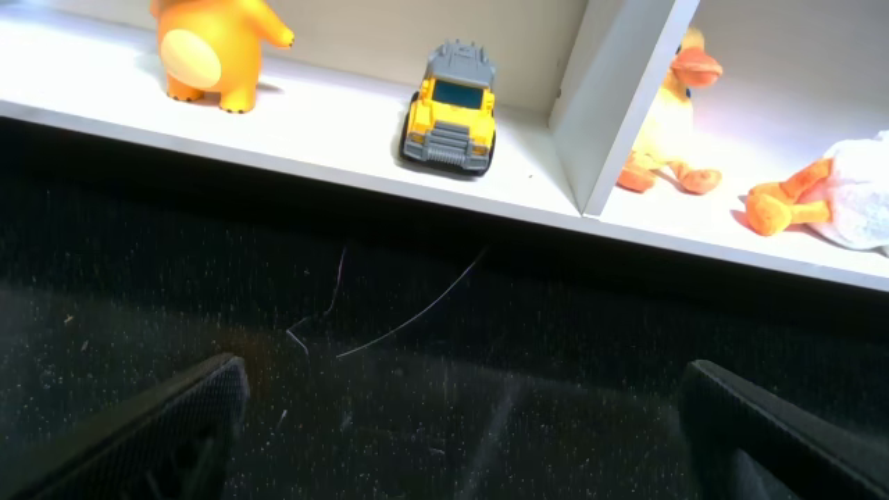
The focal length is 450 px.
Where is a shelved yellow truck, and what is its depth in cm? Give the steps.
Pixel: (449, 134)
Edge pixels: (442, 166), (470, 44)
Size in pixels = sqrt((470 - 442)^2 + (166 - 44)^2) = 125 px
True size ≈ 8.4 cm
Distance = focal length * true size / size in pixels = 450 * 8.4 / 125 = 30.2 cm
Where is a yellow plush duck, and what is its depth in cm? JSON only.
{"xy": [664, 139], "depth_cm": 34.4}
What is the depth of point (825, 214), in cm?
31.7
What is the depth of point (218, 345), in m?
0.280
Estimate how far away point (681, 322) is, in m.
0.388
